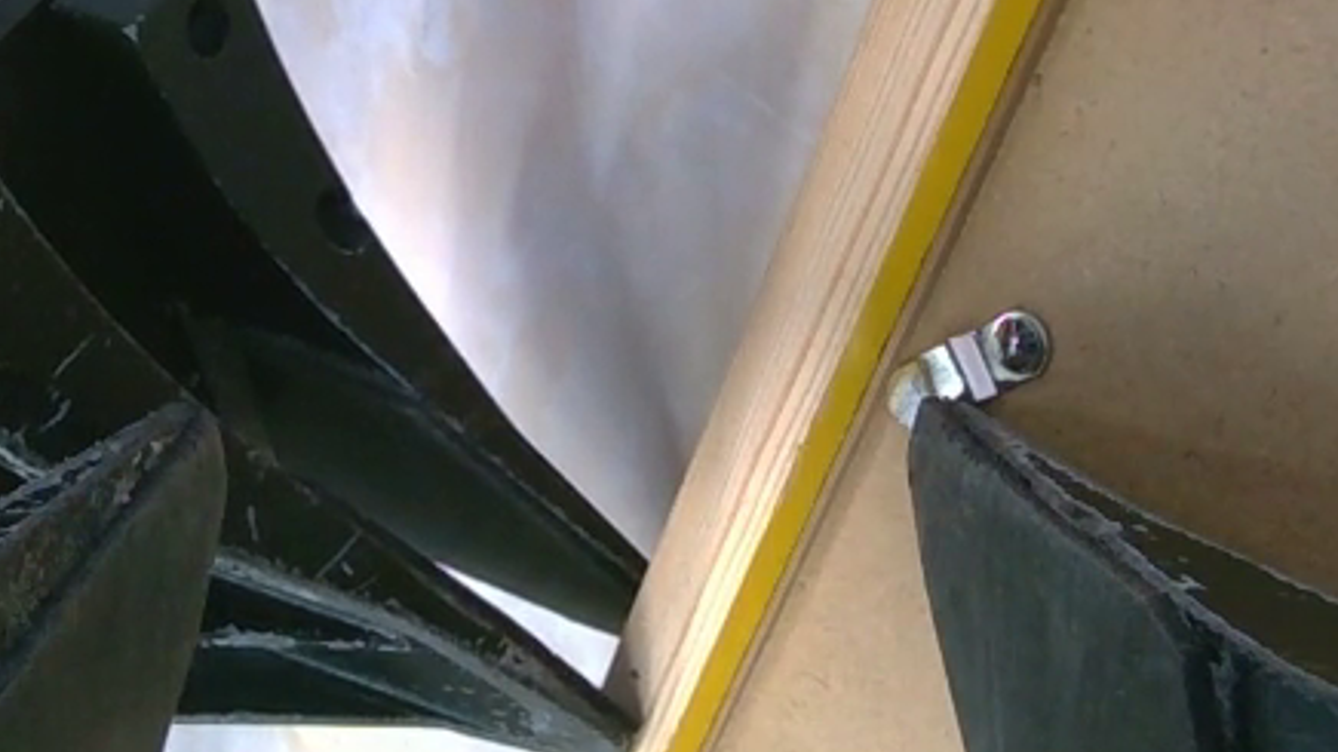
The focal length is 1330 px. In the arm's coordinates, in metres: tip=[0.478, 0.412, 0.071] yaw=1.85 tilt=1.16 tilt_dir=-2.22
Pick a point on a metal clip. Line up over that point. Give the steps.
Metal clip: at (977, 363)
Going straight down, the gripper lands at: (738, 403)
Error right in the image ≈ 0.030 m
Error up in the image ≈ 0.008 m
Image right, in the arm's axes = (cos(yaw), sin(yaw)) = (cos(1.85), sin(1.85)) = (-0.276, 0.961)
Image up, in the arm's axes = (-sin(yaw), cos(yaw)) = (-0.961, -0.276)
Move = error right × image right + error up × image up = 0.030 × (-0.276, 0.961) + 0.008 × (-0.961, -0.276) = (-0.016, 0.027) m
New position = tip + move = (0.478, 0.412) + (-0.016, 0.027) = (0.462, 0.439) m
Length of the move = √((-0.016)² + 0.027²) = 0.031 m
Lined up before moving (within 0.02 m)? 0.031 ≥ 0.02, so no
